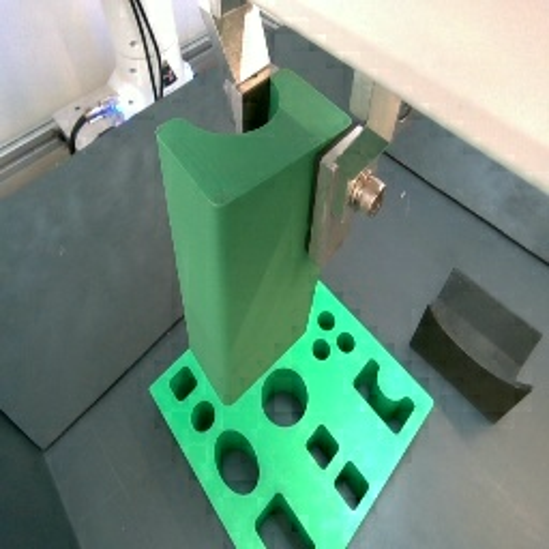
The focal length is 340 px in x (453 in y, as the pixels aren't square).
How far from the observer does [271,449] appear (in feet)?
1.153

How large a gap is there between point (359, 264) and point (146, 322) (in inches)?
12.88

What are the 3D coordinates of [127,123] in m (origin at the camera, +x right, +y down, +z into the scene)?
(-0.304, -0.250, 0.723)

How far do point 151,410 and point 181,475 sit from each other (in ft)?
0.247

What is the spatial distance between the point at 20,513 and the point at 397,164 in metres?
0.670

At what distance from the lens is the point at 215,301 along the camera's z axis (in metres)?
0.133

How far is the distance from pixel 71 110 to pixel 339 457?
828mm

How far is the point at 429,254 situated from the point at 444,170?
0.479 ft

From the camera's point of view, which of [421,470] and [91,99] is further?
[91,99]

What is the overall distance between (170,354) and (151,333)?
40 millimetres

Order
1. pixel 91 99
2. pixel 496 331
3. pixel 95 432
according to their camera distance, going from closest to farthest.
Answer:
pixel 95 432, pixel 496 331, pixel 91 99

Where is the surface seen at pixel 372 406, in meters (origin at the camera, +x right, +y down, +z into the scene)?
(0.127, 0.119, 0.409)

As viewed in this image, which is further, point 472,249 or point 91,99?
point 91,99

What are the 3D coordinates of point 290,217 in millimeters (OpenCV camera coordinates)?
(9, -18, 133)

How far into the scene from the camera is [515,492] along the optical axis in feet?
1.222

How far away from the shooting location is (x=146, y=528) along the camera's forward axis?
0.363 meters

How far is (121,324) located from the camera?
48.3 centimetres

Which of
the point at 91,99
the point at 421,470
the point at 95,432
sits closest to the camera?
the point at 421,470

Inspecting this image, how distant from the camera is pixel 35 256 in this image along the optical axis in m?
0.551

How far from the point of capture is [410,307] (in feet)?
1.606

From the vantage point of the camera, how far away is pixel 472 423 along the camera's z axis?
0.409 meters

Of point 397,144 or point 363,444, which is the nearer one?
point 363,444

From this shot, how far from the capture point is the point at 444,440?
401mm
